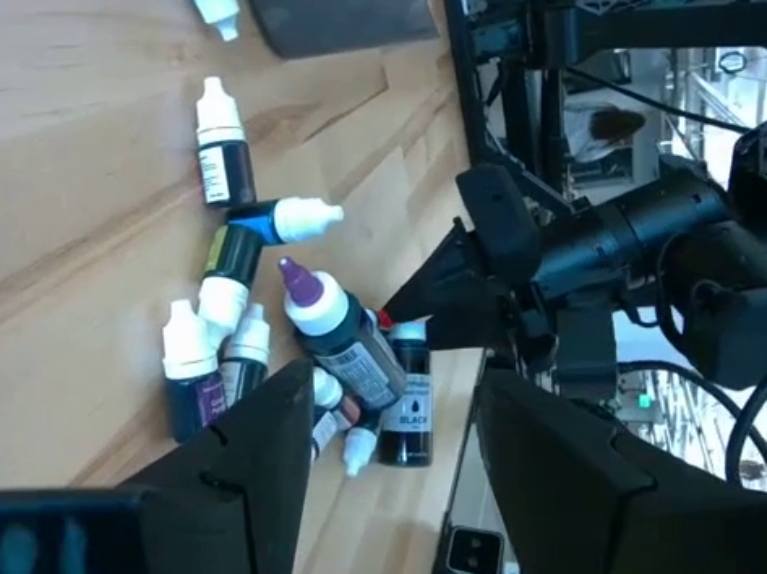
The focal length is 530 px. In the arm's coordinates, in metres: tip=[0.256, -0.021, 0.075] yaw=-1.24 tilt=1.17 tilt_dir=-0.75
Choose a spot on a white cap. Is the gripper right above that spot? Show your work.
White cap: pixel (190, 354)
Where the gripper would land: (139, 375)
Gap right in the image ≈ 0.008 m
Gap up in the image ≈ 0.006 m
Image right, in the arm's axes = (cos(yaw), sin(yaw)) = (cos(-1.24), sin(-1.24)) = (0.325, -0.946)
Image up, in the arm's axes = (-sin(yaw), cos(yaw)) = (0.946, 0.325)
Move = gap right × image right + gap up × image up = 0.008 × (0.325, -0.946) + 0.006 × (0.946, 0.325) = (0.008, -0.006) m
Target = tip + move = (0.256, -0.021) + (0.008, -0.006) = (0.264, -0.027) m
Length of the move = √(0.008² + (-0.006)²) = 0.010 m
Lined up (within 0.02 m)? 0.010 < 0.02, so yes
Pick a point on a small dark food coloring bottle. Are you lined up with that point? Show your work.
Small dark food coloring bottle: pixel (406, 436)
Where the gripper would land: (139, 375)
Gap right in the image ≈ 0.154 m
Gap up in the image ≈ -0.038 m
Image right, in the arm's axes = (cos(yaw), sin(yaw)) = (cos(-1.24), sin(-1.24)) = (0.325, -0.946)
Image up, in the arm's axes = (-sin(yaw), cos(yaw)) = (0.946, 0.325)
Move = gap right × image right + gap up × image up = 0.154 × (0.325, -0.946) + (-0.038) × (0.946, 0.325) = (0.014, -0.158) m
Target = tip + move = (0.256, -0.021) + (0.014, -0.158) = (0.270, -0.179) m
Length of the move = √(0.014² + (-0.158)²) = 0.159 m
Lined up (within 0.02 m)? 0.159 ≥ 0.02, so no
